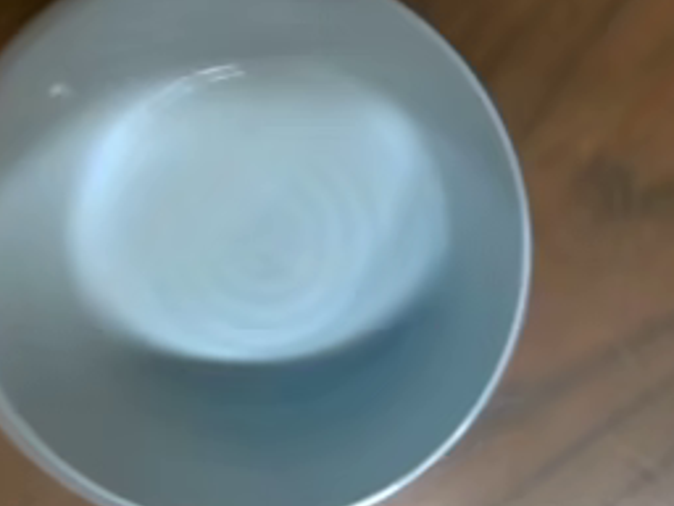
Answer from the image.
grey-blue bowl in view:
yes
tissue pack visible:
no
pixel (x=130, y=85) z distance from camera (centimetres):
21.9
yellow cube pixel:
no yellow cube in view
